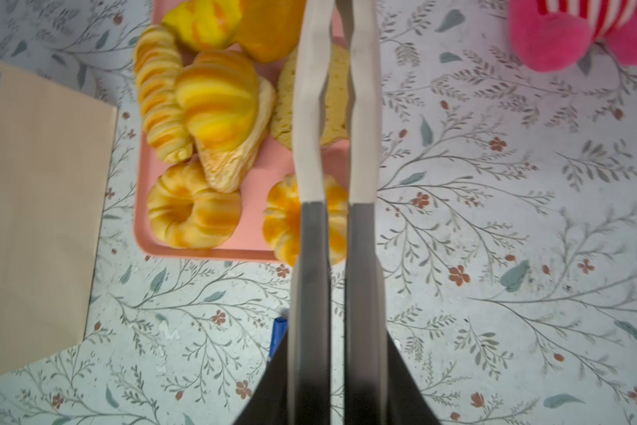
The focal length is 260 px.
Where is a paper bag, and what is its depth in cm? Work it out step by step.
Pixel: (40, 128)
Edges: (43, 79), (43, 357)
Span in the image = 357 - 79 = 278 px
Real span ~ 28.2 cm
Depth = focal length * real span / span in the image = 260 * 28.2 / 278 = 26.4 cm
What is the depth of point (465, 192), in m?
0.26
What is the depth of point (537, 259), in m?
0.24
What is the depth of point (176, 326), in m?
0.30
